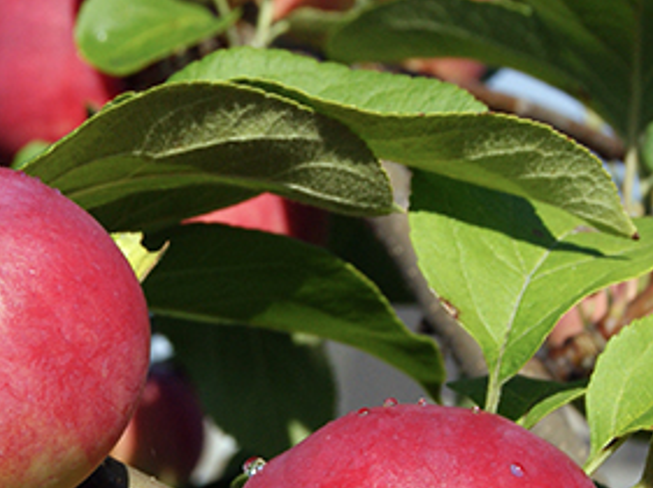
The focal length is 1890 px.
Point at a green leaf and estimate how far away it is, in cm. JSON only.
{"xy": [435, 128], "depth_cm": 37.1}
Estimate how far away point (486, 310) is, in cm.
42.7
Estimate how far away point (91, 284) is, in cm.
35.0
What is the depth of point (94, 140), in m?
0.383
